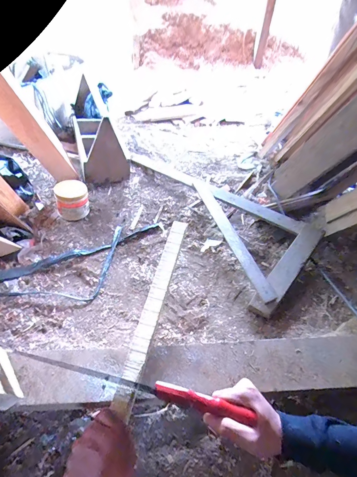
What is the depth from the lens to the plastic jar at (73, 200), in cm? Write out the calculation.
Opposite edges: (71, 179), (71, 221)
Actual span across the view ≈ 13.3 cm
Apparent span = 221 − 179 = 42 px
Focal length ≈ 280 px
Depth = focal length × actual span ÷ apparent span = 280 × 13.3 ÷ 42 = 88.7 cm
